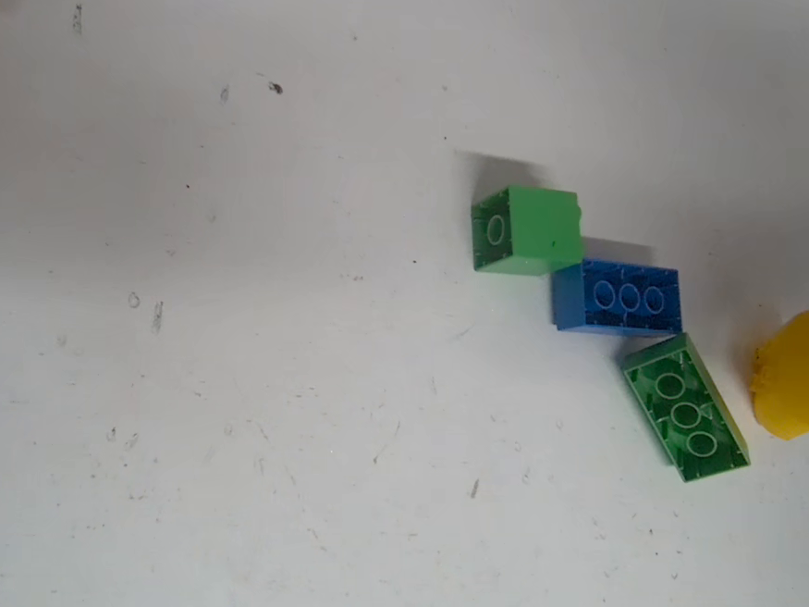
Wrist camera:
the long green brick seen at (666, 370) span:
7.0 cm
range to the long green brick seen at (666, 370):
31.2 cm
